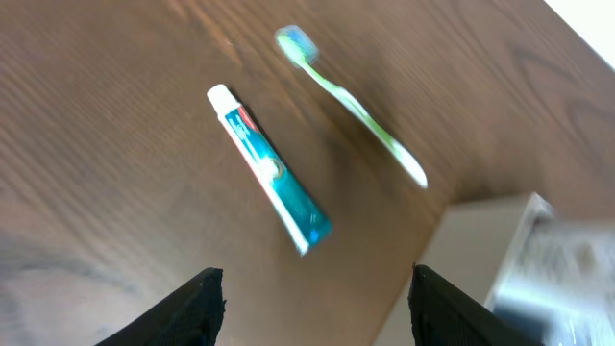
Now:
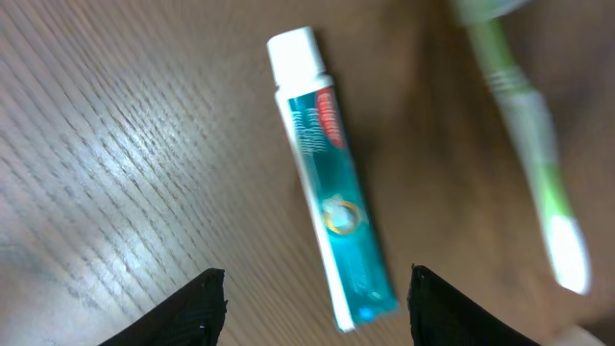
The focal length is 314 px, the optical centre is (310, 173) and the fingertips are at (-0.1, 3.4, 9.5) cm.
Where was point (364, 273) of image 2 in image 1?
[300, 203]
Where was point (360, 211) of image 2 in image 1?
[281, 164]
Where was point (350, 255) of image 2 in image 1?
[286, 191]
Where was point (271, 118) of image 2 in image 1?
[219, 134]
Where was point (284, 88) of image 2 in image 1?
[220, 113]
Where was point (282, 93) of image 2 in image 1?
[220, 115]
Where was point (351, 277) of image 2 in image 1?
[294, 208]
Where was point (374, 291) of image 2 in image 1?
[311, 216]
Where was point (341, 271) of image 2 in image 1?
[286, 205]
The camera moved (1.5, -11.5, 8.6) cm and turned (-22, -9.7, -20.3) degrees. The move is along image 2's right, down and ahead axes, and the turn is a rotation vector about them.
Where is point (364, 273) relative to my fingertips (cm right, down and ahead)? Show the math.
In image 1: (300, 203)
Lens distortion: small
Without the rotation = (300, 203) rotated by (22, 9.7, 20.3) degrees = (365, 86)
Shift in y = 86 - 273 = -187 px
Pixels from centre = 86 - 173 = -87 px
Depth = (focal length * move down - pixels from centre * move ahead) / shift = (314 * (-11.5) - (-87) * 8.6) / (-187) = (-3611 - (-748.2)) / (-187) = -2862.8 / (-187) = 15.3 cm
Right of the camera = (x - centre x) * depth / focal length = (364 - 310) * 15.3 / 314 = 2.6 cm
Down from the camera = (y - centre y) * depth / focal length = (273 - 173) * 15.3 / 314 = 4.9 cm
Offset = (right, down, depth) - fingertips = (2.6, 4.9, 15.3) - (-0.1, 3.4, 9.5) = (2.7, 1.5, 5.8) cm
Between the fingers? no
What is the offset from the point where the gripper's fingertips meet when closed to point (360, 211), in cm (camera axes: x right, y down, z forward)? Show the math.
In image 1: (281, 164)
Lens distortion: small
Without the rotation = (281, 164) rotated by (22, 9.7, 20.3) degrees = (362, 37)
Shift in y = 37 - 211 = -174 px
Pixels from centre = 37 - 173 = -136 px
Depth = (focal length * move down - pixels from centre * move ahead) / shift = (314 * (-11.5) - (-136) * 8.6) / (-174) = (-3611 - (-1169.6)) / (-174) = -2441.4 / (-174) = 14.0 cm
Right of the camera = (x - centre x) * depth / focal length = (360 - 310) * 14.0 / 314 = 2.2 cm
Down from the camera = (y - centre y) * depth / focal length = (211 - 173) * 14.0 / 314 = 1.7 cm
Offset = (right, down, depth) - fingertips = (2.2, 1.7, 14.0) - (-0.1, 3.4, 9.5) = (2.3, -1.7, 4.5) cm
Between the fingers? no
